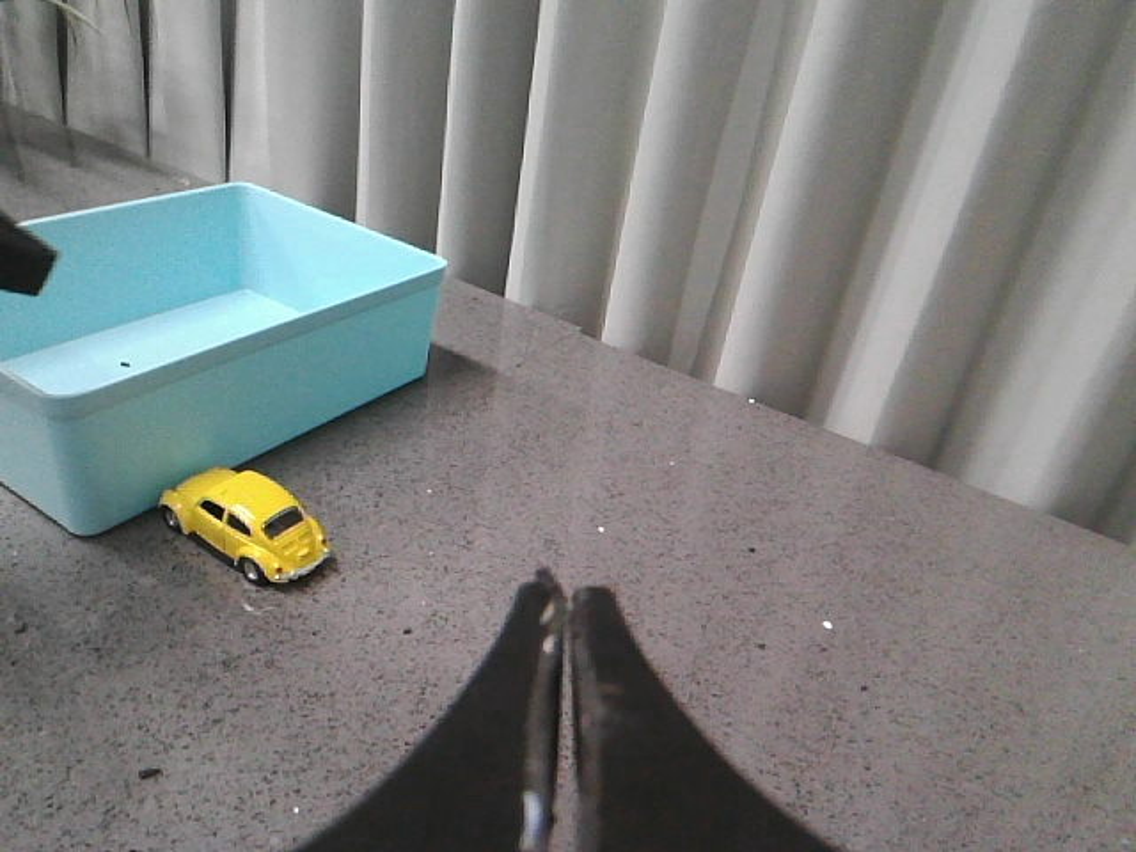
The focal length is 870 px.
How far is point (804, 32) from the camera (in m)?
0.660
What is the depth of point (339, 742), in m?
0.412
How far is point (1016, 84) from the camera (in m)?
0.594
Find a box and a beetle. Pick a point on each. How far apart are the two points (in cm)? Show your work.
Box: pixel (215, 382), depth ≈ 52.5 cm
Beetle: pixel (244, 520), depth ≈ 48.9 cm
Difference across the image ≈ 8.4 cm
Depth difference = 52.5 - 48.9 = 3.6 cm
Total distance = √(difference across the image² + depth difference²) = √(8.4² + 3.6²) = 9.1 cm
